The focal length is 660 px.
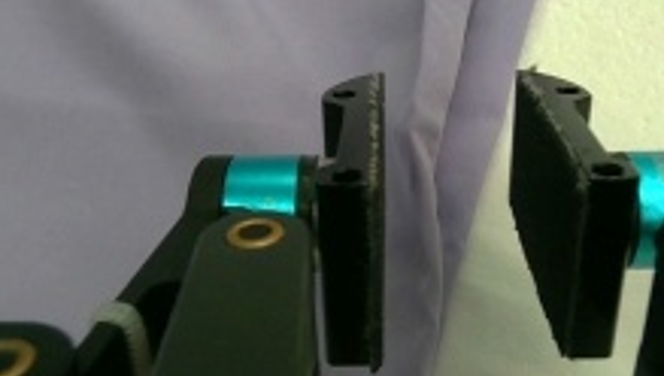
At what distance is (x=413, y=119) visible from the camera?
0.417 ft

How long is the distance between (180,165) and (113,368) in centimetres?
8.0

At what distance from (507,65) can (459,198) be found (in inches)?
1.27

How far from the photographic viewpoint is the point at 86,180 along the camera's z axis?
0.14 metres

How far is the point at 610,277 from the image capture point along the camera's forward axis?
7.8cm

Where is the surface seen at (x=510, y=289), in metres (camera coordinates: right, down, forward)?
(0.032, 0.018, 0.117)

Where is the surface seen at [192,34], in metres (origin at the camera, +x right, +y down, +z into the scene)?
(-0.032, -0.036, 0.156)

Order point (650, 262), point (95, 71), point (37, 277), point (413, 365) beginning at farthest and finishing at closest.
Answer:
point (95, 71), point (37, 277), point (413, 365), point (650, 262)

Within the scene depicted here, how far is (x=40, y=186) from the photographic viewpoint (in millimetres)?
145

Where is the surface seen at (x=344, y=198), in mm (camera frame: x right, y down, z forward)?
(2, 1, 80)

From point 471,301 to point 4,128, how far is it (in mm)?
109

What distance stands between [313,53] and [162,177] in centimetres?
4.2

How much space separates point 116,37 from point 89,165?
0.03 m

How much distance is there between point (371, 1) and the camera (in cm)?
15.1

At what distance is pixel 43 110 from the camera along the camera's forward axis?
0.504 feet

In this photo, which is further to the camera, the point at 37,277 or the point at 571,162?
the point at 37,277

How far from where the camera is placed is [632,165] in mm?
76

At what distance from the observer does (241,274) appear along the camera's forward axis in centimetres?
6.7

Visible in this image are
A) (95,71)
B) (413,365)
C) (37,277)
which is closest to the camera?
(413,365)

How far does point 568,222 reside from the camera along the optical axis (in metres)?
0.08

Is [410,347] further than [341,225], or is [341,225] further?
[410,347]

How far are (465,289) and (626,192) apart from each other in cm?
4.9

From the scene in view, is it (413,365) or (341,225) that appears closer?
(341,225)
